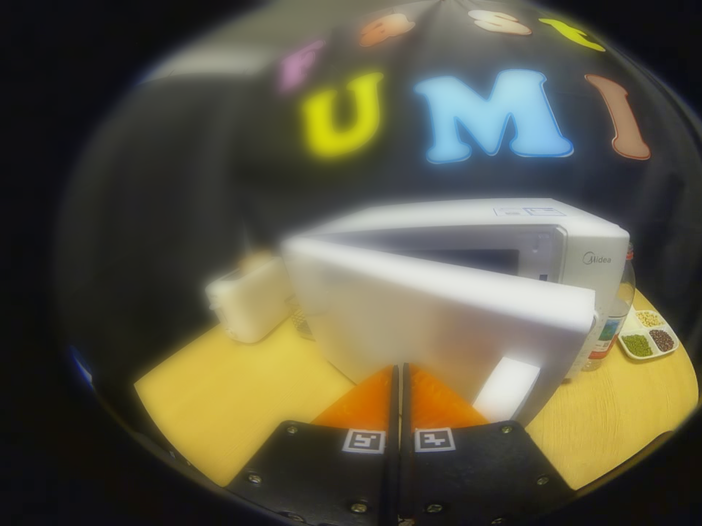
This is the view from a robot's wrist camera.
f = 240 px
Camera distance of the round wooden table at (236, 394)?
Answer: 33.4 centimeters
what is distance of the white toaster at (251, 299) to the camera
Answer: 50.4 centimeters
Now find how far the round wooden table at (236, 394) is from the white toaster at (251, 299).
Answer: 24.1 centimeters
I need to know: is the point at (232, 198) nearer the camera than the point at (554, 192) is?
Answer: no
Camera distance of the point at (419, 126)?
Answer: 48.9 centimeters
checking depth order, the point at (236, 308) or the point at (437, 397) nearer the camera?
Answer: the point at (437, 397)
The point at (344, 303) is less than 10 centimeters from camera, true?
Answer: no
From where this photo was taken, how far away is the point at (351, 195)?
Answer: 66.8 centimeters
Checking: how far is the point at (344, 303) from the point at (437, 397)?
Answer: 12.3 centimeters
